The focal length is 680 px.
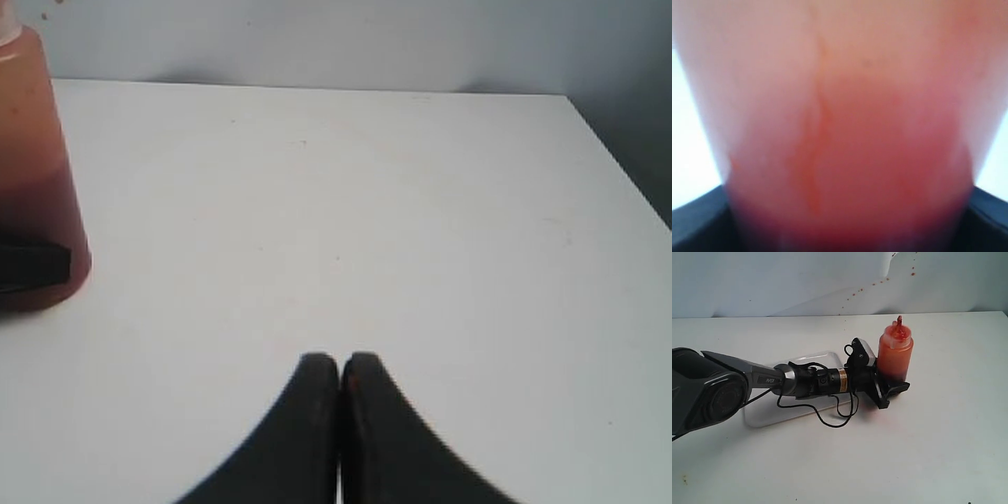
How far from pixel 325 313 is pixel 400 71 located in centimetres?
38.5

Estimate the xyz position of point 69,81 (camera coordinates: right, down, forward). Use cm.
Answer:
(-27.5, -17.5, 70.6)

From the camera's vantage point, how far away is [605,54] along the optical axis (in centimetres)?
70.2

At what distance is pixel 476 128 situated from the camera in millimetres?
661

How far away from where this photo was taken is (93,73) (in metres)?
0.710

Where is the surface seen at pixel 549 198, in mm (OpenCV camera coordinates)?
(171, -43, 554)

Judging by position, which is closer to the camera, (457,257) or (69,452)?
(69,452)

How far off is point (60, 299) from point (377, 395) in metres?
0.359

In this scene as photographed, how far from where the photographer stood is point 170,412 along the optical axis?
1.138ft

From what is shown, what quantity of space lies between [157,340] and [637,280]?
315mm

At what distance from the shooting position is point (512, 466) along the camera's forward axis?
33.2cm

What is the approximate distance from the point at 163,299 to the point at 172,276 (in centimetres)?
2.5

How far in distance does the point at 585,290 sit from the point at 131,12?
501 millimetres

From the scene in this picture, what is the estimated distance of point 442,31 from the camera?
0.697m

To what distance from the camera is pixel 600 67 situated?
71.0 centimetres

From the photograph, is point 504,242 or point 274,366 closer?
point 274,366

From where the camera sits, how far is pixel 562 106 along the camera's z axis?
71.9 centimetres

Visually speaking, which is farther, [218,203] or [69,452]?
[218,203]

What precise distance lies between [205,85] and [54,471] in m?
0.487

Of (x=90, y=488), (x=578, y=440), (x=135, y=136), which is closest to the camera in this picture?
(x=90, y=488)

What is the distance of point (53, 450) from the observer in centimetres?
32.4

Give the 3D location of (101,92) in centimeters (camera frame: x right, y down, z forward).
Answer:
(-23.6, -16.0, 68.9)

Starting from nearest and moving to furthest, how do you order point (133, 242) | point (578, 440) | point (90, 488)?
1. point (90, 488)
2. point (578, 440)
3. point (133, 242)
